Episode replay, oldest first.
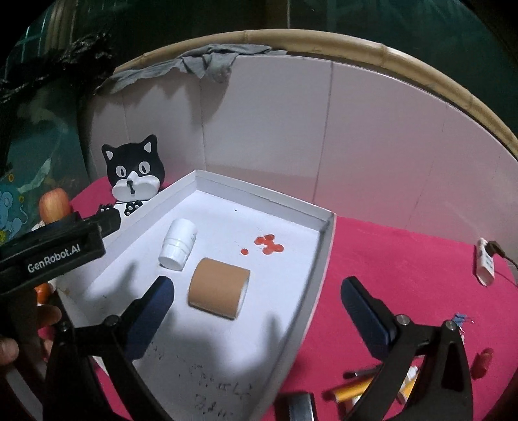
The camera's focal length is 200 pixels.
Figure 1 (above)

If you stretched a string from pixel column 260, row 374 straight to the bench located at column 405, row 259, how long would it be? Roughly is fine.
27 cm.
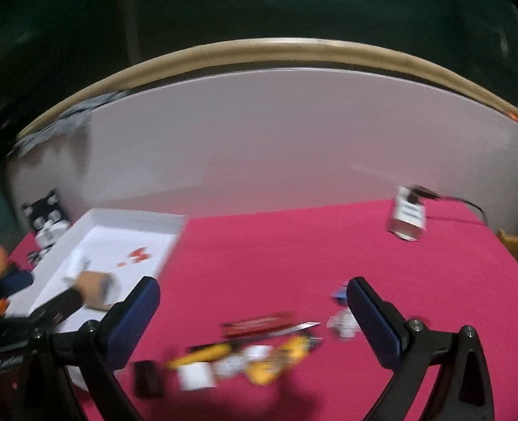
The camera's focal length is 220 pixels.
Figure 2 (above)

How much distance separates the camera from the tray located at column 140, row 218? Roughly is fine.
37 cm.
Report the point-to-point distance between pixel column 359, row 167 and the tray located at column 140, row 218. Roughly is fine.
42 cm.
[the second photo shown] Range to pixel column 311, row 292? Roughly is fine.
26 cm.
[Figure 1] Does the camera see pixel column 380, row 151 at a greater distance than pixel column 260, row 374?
Yes.
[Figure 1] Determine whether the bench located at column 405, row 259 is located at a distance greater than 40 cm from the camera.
No.
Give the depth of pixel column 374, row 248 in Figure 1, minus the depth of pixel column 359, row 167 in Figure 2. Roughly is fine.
-11 cm.
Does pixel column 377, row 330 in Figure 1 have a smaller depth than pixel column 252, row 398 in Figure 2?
Yes.
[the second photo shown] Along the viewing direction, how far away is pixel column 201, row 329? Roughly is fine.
22 cm.
